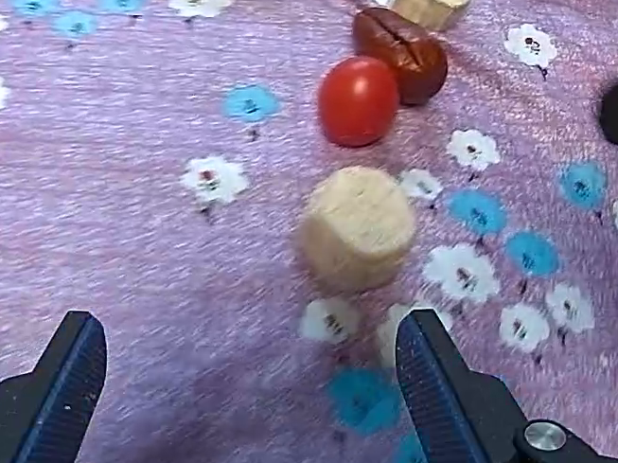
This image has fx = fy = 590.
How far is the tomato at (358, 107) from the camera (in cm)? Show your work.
True size ≈ 3.2 cm
Edges: (358, 57), (358, 146)
Size in pixels = 146 - 57 = 89 px
Depth = focal length * true size / size in pixels = 590 * 3.2 / 89 = 21.2 cm
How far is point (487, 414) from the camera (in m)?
0.08
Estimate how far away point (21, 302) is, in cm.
17.1
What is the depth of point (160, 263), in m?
0.18
